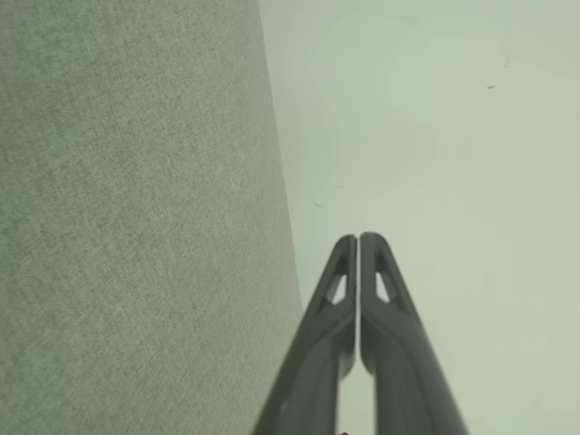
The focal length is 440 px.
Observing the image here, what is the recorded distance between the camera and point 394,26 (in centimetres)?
44.7

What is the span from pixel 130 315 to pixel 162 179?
0.069 meters

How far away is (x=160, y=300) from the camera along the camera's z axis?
238mm

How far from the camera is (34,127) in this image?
0.162 meters

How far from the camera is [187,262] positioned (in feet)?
0.861

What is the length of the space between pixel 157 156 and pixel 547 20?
414 millimetres

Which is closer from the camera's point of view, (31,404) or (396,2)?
(31,404)

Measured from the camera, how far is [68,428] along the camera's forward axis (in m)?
0.183

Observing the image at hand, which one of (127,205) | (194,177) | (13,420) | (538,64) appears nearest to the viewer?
(13,420)

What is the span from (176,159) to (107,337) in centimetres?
9.7

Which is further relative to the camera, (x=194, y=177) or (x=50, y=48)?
(x=194, y=177)

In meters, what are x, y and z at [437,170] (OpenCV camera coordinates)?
(0.176, -0.055, 0.499)

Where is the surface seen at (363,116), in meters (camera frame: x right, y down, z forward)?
(0.086, -0.117, 0.495)

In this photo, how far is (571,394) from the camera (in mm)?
574

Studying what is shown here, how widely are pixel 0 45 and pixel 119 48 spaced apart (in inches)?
2.36

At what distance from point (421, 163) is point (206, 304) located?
320 mm

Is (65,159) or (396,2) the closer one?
(65,159)

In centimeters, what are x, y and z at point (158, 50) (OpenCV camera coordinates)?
(-6.7, -8.6, 23.1)

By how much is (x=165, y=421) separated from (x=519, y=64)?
0.455 m

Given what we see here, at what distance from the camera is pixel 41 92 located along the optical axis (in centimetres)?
16.4

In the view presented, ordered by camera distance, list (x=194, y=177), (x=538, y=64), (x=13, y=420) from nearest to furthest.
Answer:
(x=13, y=420) < (x=194, y=177) < (x=538, y=64)

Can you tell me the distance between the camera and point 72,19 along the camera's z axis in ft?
0.578

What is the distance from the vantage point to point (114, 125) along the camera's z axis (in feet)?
0.658
